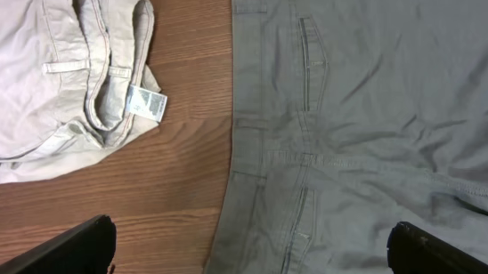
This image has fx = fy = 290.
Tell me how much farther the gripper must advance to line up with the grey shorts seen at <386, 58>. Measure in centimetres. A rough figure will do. approximately 34 cm
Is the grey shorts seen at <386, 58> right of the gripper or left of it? right
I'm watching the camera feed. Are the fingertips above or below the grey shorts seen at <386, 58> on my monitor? below
